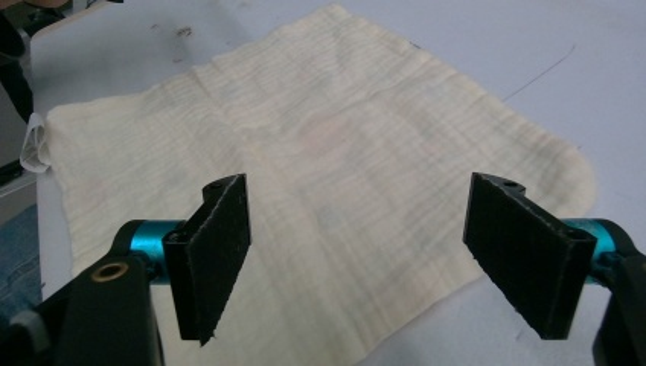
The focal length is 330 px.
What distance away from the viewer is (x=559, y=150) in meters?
0.193

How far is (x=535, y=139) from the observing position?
0.200 metres

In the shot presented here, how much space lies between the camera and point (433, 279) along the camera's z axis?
6.42 inches

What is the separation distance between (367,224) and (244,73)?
18.8cm

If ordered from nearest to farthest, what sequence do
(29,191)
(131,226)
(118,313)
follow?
(118,313) < (131,226) < (29,191)

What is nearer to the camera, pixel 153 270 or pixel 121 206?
pixel 153 270

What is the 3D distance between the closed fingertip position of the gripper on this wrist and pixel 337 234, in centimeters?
7.8

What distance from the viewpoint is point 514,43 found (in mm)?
254

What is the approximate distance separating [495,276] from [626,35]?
10.29 inches

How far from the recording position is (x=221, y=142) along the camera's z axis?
249 millimetres

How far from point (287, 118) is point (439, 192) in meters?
0.125

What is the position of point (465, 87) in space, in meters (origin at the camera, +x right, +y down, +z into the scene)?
(0.102, -0.068, 0.236)

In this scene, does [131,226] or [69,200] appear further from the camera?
[69,200]

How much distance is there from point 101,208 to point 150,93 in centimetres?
12.3

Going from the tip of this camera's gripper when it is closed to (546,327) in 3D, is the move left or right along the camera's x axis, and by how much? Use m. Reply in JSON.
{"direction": "right", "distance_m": 0.040}

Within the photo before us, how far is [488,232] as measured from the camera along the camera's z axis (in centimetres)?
9.3

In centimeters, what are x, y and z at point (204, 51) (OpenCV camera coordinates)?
(-11.8, -13.2, 33.1)

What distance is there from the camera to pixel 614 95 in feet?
0.685

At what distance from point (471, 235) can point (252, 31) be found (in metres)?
0.311

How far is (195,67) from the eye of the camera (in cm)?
31.6

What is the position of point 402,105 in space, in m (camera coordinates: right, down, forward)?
(0.058, -0.055, 0.237)

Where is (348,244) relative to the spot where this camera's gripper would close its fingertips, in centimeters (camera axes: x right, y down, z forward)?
(0.5, 2.8, 7.0)

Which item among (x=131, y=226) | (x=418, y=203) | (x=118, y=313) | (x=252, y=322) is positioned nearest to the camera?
(x=118, y=313)

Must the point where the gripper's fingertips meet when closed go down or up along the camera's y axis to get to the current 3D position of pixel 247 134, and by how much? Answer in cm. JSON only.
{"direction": "up", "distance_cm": 4.2}

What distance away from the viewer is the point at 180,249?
6.9 centimetres

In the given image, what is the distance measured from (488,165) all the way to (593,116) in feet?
0.248

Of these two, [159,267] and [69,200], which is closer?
[159,267]
